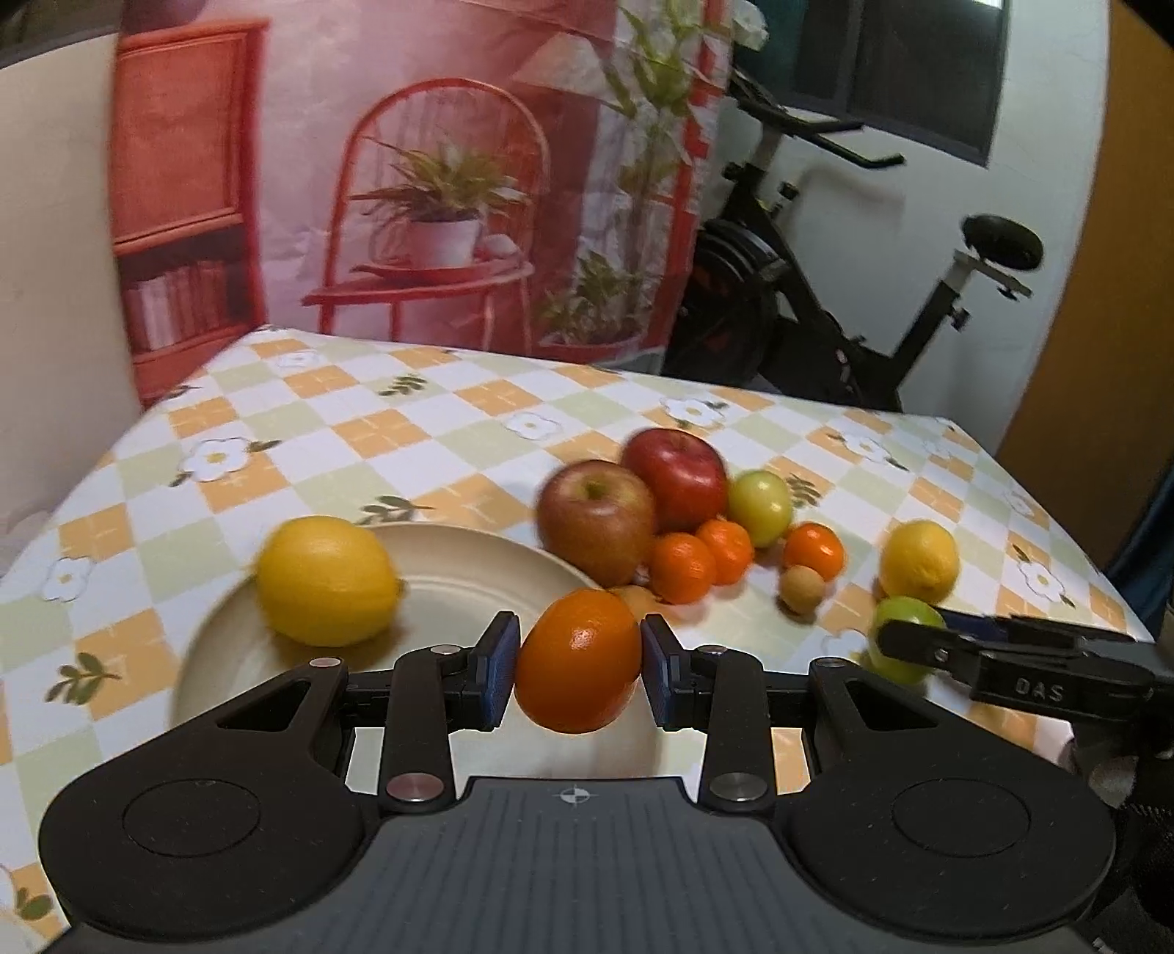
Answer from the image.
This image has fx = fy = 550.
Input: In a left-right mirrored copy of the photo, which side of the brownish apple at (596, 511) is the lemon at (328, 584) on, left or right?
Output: Right
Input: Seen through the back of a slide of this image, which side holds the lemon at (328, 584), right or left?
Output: Right
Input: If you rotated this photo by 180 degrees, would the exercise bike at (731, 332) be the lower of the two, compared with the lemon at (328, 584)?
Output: Yes
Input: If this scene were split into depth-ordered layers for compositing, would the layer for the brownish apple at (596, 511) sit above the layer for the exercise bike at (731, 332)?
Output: Yes
